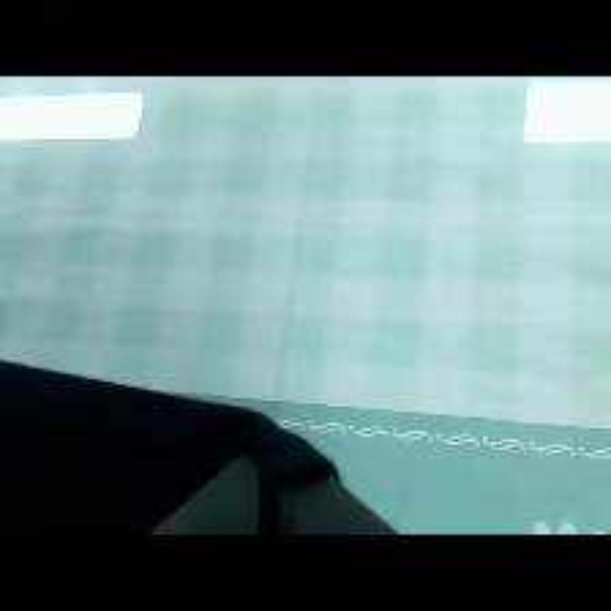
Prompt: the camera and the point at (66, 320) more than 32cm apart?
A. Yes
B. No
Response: A. Yes

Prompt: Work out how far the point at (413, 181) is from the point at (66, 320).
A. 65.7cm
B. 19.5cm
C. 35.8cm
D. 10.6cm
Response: C. 35.8cm

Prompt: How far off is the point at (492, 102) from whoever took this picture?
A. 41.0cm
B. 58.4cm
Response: B. 58.4cm

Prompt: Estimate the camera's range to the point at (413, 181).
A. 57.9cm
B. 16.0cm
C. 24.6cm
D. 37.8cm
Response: A. 57.9cm

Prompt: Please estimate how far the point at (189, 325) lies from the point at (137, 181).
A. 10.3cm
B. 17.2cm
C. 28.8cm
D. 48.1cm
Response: B. 17.2cm

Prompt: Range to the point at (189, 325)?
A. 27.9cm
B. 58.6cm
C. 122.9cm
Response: B. 58.6cm

